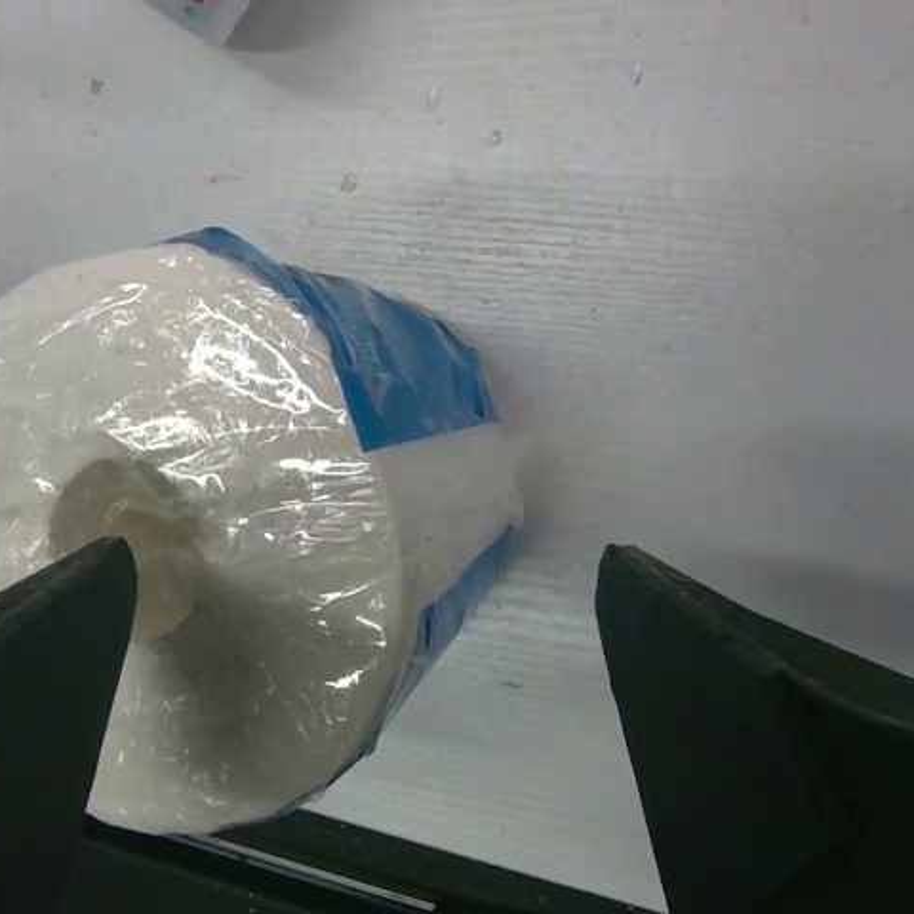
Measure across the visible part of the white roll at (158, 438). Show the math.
True span ≈ 10.1 cm
Edge pixels: (25, 283), (392, 708)
Span in the image = √((392 - 25)² + (708 - 283)²) = 562 px
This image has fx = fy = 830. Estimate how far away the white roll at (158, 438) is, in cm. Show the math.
Depth = focal length · true span / span in the image = 830 · 10.1 / 562 = 14.9 cm
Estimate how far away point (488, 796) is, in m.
0.24
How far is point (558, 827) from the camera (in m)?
0.23
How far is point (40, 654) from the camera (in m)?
0.11
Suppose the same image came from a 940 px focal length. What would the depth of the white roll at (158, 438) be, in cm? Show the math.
Depth = focal length · true span / span in the image = 940 · 10.1 / 562 = 16.9 cm
